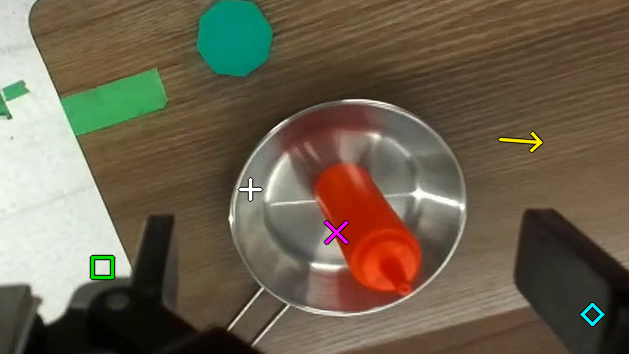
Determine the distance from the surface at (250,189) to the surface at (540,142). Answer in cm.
18 cm.

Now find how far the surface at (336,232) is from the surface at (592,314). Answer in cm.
21 cm.

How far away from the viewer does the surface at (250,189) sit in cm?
38 cm.

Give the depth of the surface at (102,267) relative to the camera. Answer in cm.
116 cm.

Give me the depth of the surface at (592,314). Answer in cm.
14 cm.

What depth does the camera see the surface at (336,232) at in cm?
34 cm.

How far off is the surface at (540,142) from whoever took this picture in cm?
41 cm.

